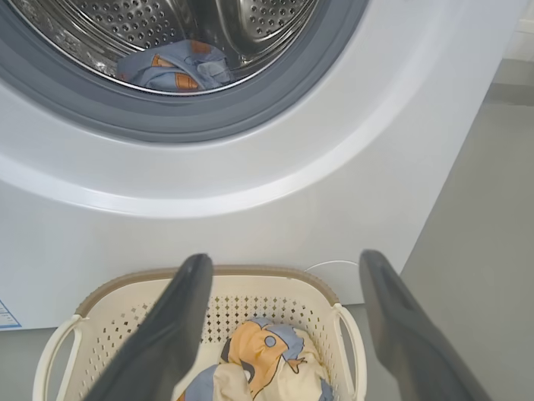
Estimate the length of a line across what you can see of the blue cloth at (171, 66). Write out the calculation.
Actual size ≈ 12.7 cm
Opposite edges: (117, 69), (227, 63)
Size in pixels = √((227 - 117)² + (69 - 63)²) = 110 px
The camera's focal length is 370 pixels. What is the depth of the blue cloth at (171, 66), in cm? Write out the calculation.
Distance from the camera = focal length × actual size / size in pixels = 370 × 12.7 / 110 = 42.7 cm
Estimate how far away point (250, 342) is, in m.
0.42
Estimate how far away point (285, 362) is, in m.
0.39
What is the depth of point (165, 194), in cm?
36.9
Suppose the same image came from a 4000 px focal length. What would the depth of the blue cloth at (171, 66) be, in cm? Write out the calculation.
Distance from the camera = focal length × actual size / size in pixels = 4000 × 12.7 / 110 = 461.8 cm
